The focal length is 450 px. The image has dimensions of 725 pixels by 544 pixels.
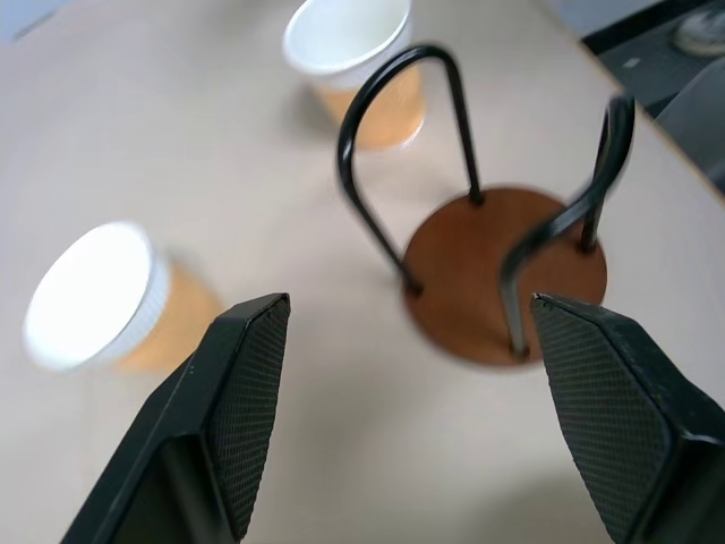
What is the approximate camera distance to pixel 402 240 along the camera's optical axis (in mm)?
278

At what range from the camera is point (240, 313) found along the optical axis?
84 mm

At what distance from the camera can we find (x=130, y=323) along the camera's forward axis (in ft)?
0.740

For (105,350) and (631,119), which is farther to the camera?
(105,350)

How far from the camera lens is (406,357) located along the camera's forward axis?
251mm

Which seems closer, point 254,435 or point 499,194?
point 254,435

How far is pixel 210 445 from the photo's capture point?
0.060m

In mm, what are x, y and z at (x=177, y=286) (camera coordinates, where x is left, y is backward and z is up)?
(104, -251, -7)

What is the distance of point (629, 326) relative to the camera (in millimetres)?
75

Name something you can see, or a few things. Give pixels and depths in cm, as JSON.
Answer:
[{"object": "holder", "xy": [503, 272], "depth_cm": 13.0}]

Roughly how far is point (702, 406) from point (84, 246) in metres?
0.287

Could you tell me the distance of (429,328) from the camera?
0.246 meters

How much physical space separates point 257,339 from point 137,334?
0.183m

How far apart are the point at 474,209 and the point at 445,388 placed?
0.340 feet

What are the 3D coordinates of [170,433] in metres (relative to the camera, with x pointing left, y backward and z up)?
(0.025, -0.059, -0.021)

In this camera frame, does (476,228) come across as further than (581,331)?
Yes

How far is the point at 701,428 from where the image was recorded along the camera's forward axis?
0.058 metres

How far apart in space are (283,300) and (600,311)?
0.065 meters
